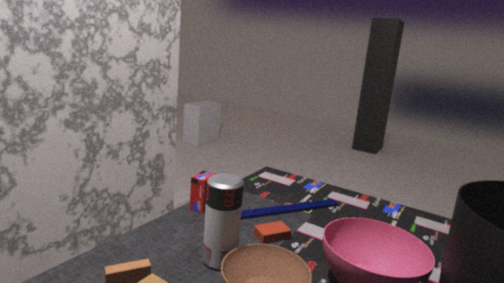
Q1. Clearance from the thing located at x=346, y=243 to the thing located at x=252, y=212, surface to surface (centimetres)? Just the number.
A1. 16.2

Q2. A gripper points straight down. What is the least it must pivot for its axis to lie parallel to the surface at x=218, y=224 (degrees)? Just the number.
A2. 0

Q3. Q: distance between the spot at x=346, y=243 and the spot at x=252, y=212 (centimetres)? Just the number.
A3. 19.6

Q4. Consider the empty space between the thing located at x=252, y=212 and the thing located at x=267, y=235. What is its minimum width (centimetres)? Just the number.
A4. 5.1

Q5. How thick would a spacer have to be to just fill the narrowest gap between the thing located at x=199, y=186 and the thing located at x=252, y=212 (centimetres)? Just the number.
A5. 1.9

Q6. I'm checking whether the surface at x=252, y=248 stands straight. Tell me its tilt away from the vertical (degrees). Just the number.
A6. 26

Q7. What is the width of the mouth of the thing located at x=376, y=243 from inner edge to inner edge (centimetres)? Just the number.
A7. 14.5

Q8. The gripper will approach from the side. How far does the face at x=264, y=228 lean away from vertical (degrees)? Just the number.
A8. 90

